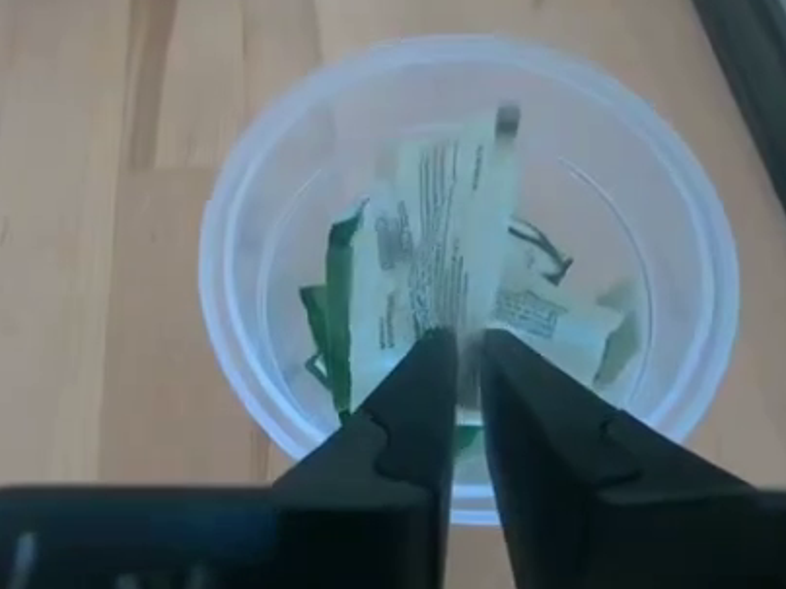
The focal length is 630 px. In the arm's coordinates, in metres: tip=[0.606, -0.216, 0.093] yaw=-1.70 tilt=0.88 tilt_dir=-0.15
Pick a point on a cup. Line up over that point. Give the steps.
Cup: pixel (228, 212)
Going straight down, the gripper lands at: (427, 479)
Error right in the picture ≈ -0.045 m
Error up in the picture ≈ 0.036 m
Picture right, in the arm's axes = (cos(yaw), sin(yaw)) = (cos(-1.70), sin(-1.70)) = (-0.129, -0.992)
Picture up, in the arm's axes = (-sin(yaw), cos(yaw)) = (0.992, -0.129)
Move = error right × picture right + error up × picture up = -0.045 × (-0.129, -0.992) + 0.036 × (0.992, -0.129) = (0.042, 0.040) m
Target = tip + move = (0.606, -0.216) + (0.042, 0.040) = (0.648, -0.176) m
Distance to move = √(0.042² + 0.040²) = 0.058 m
Lined up to begin with (within 0.02 m)? 0.058 ≥ 0.02, so no
